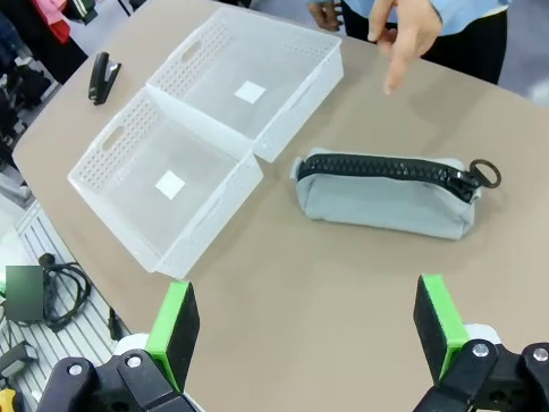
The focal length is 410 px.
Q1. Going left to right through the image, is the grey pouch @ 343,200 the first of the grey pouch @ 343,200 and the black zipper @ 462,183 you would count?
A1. yes

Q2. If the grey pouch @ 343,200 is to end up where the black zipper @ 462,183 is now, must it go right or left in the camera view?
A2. right

